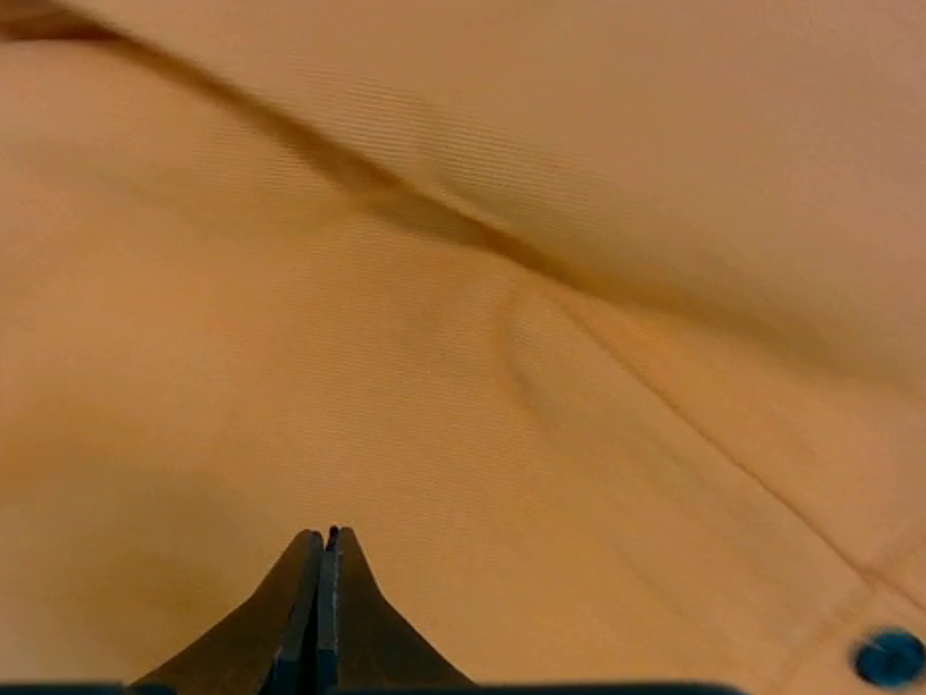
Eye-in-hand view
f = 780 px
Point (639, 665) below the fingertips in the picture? yes
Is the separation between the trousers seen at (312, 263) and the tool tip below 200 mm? yes
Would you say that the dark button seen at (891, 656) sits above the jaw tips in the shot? no
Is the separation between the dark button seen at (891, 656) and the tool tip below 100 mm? no
